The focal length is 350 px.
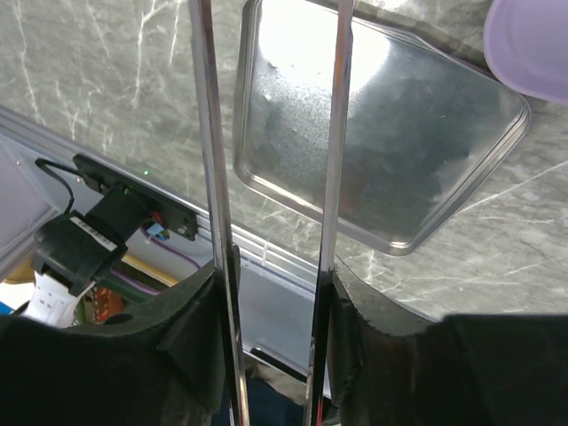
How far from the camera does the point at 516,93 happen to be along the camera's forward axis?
19.2 centimetres

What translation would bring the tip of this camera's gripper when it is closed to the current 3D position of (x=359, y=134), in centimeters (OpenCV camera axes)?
(5.7, -7.5, 10.9)

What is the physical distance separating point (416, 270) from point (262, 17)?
0.864ft

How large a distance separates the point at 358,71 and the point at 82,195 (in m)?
0.56

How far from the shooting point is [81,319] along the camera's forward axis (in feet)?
2.99

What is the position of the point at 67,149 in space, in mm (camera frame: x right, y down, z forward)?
(-318, -88, 494)

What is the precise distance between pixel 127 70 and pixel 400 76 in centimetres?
24.9

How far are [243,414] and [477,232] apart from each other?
235mm

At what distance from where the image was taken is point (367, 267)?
1.246 ft

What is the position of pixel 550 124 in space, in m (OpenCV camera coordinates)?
(0.148, -0.049, 0.197)

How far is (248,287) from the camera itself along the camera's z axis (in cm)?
56.4

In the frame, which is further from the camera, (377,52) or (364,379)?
(377,52)

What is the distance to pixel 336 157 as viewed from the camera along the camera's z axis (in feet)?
0.33

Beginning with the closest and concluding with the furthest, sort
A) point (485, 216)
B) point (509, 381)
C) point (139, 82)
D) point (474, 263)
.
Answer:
point (509, 381) → point (485, 216) → point (474, 263) → point (139, 82)

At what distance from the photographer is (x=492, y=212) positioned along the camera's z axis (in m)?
0.26

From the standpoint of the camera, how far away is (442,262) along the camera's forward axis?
0.32 m

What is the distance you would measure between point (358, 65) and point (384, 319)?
0.19 m

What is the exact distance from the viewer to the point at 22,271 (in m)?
0.70

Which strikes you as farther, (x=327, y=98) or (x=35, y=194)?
(x=35, y=194)

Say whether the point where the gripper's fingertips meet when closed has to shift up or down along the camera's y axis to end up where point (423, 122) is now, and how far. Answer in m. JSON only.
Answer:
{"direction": "up", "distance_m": 0.077}

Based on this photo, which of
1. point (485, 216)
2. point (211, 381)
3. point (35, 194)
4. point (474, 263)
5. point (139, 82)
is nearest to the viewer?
point (211, 381)

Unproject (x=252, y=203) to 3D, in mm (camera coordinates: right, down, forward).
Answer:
(-42, -8, 390)

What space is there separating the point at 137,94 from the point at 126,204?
0.582 ft

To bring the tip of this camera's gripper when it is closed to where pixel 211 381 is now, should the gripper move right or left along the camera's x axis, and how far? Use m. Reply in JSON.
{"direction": "left", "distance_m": 0.018}

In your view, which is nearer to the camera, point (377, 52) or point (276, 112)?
point (377, 52)

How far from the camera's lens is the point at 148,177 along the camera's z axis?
0.45 metres

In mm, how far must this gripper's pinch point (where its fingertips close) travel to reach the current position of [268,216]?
247
